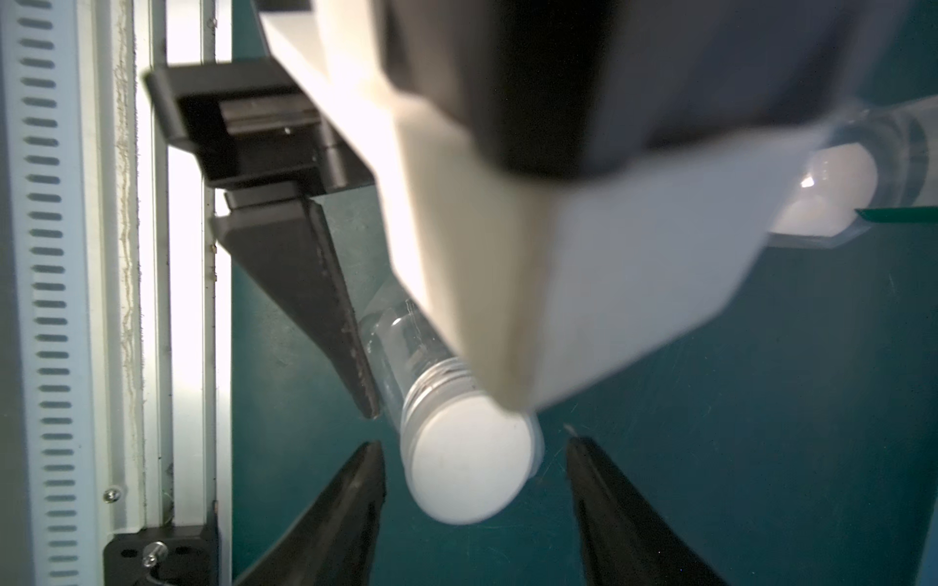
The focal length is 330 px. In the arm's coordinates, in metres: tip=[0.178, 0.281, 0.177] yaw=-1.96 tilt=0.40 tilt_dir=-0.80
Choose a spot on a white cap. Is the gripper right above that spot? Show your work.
White cap: pixel (474, 446)
Going straight down, the gripper lands at: (471, 461)
Offset right in the picture ≈ 0.000 m
Offset up in the picture ≈ 0.006 m
Picture right, in the arm's axes = (cos(yaw), sin(yaw)) = (cos(-1.96), sin(-1.96)) = (-0.379, -0.925)
Picture up, in the arm's axes = (-sin(yaw), cos(yaw)) = (0.925, -0.379)
Move = offset right × picture right + offset up × picture up = 0.000 × (-0.379, -0.925) + 0.006 × (0.925, -0.379) = (0.006, -0.002) m
Goal = tip + move = (0.178, 0.281) + (0.006, -0.002) = (0.184, 0.279) m
Length of the move = √(0.006² + (-0.002)²) = 0.006 m
Lined up (within 0.02 m)? 0.006 < 0.02, so yes
